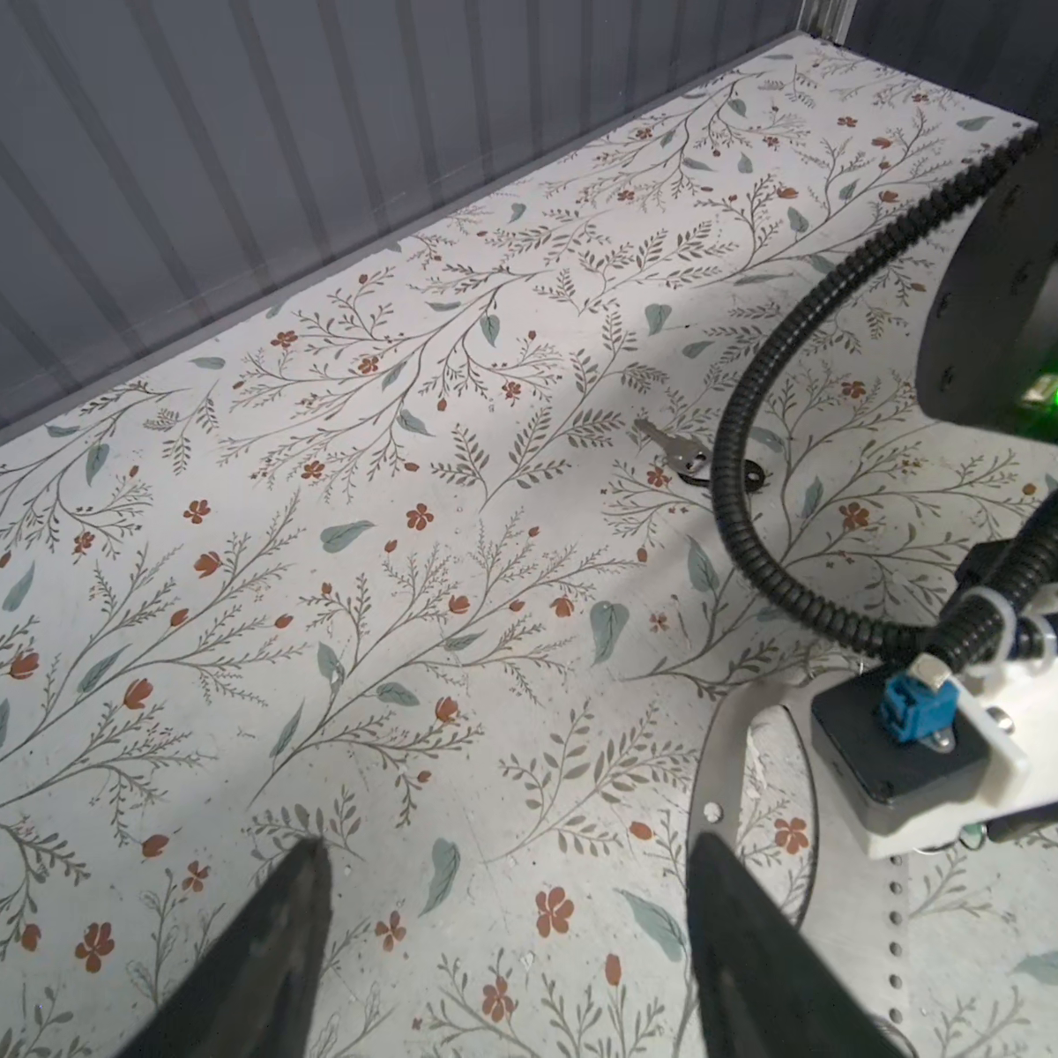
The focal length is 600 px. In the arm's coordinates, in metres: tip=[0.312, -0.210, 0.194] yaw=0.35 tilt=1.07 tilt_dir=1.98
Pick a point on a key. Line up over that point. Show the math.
Key: at (659, 440)
Where the gripper would land: (549, 932)
Offset right in the image ≈ 0.081 m
Offset up in the image ≈ 0.237 m
Image right, in the arm's axes = (cos(yaw), sin(yaw)) = (cos(0.35), sin(0.35)) = (0.939, 0.343)
Image up, in the arm's axes = (-sin(yaw), cos(yaw)) = (-0.343, 0.939)
Move = offset right · image right + offset up · image up = 0.081 · (0.939, 0.343) + 0.237 · (-0.343, 0.939) = (-0.005, 0.250) m
Goal = tip + move = (0.312, -0.210) + (-0.005, 0.250) = (0.307, 0.040) m
Length of the move = √((-0.005)² + 0.250²) = 0.250 m
Lined up to begin with (within 0.02 m)? 0.250 ≥ 0.02, so no
